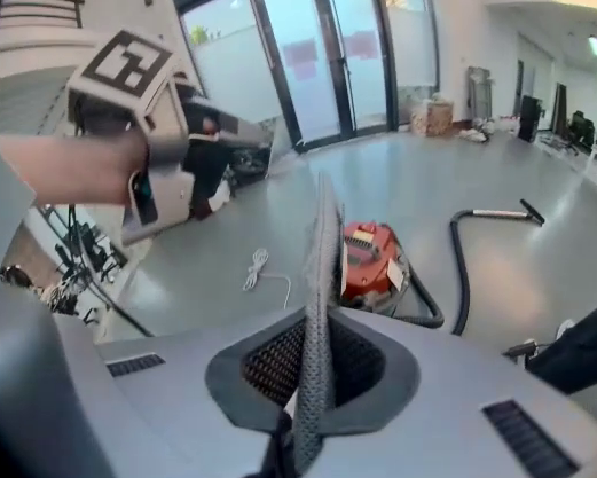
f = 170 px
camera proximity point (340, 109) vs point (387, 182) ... Point (387, 182).
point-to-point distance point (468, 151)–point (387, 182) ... 1.46 meters.
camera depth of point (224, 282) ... 1.15 meters.
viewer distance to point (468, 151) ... 1.43 meters.
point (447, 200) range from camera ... 1.04 meters.
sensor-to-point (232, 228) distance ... 1.58 meters.
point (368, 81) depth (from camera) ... 1.82 meters.
